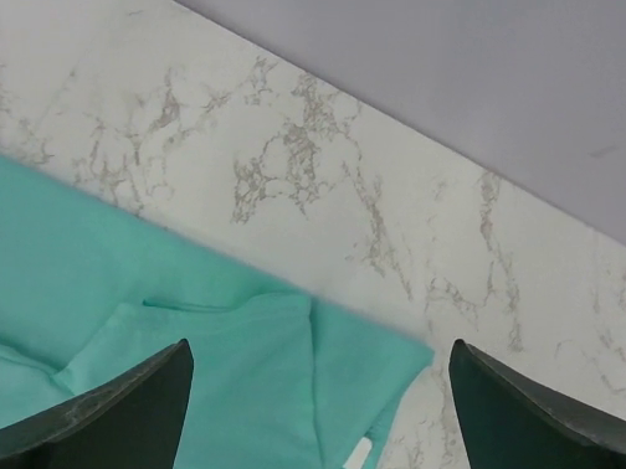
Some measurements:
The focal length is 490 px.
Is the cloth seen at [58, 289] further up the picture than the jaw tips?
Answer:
Yes.
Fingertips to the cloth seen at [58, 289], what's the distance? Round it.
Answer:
Roughly 10 in.
